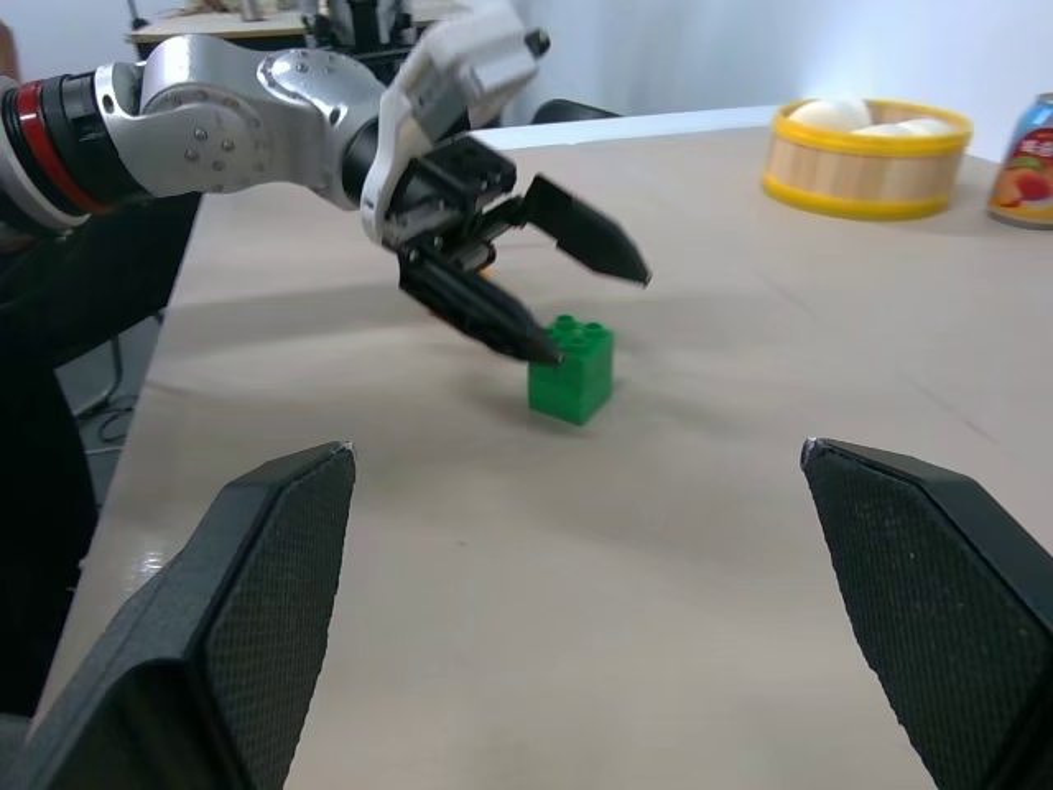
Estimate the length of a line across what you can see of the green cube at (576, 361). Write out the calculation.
Actual span: about 4.8 cm
Endpoints: (556, 419), (591, 321)
Span in pixels = sqrt((591 - 556)^2 + (419 - 321)^2) = 104 px
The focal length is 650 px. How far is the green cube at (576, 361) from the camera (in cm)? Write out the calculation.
Distance = focal length * actual span / span in pixels = 650 * 4.8 / 104 = 30.0 cm
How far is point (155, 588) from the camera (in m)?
0.061
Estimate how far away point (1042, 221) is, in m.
0.498
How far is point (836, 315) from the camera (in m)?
0.385
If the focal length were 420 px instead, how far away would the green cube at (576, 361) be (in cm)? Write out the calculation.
Distance = focal length * actual span / span in pixels = 420 * 4.8 / 104 = 19.4 cm
